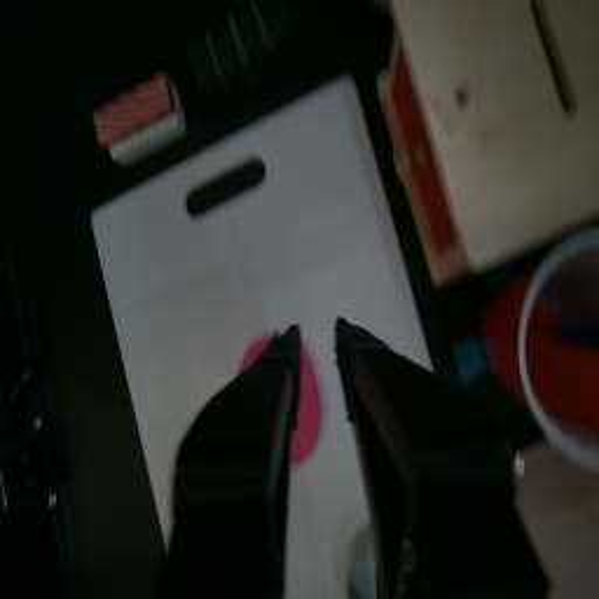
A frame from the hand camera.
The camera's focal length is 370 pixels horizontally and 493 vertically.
(1) How much distance separates the camera from the surface at (73, 511), in cm?
Solution: 36.6
(2) camera to the surface at (118, 284) distance pls
Give it in cm.
Solution: 36.6
(3) Calculate the distance from the surface at (87, 24) to the surface at (274, 225). Give it in cm.
Solution: 25.4
(4) If I drew a straight line from the surface at (118, 284) to the surface at (197, 265), how long would it be, in cm?
Solution: 8.6
(5) Using depth, how far is the surface at (73, 511) from the surface at (78, 487), in cm?
Solution: 1.8
(6) What depth does the camera see the surface at (265, 106) at, in cm?
Solution: 34.5
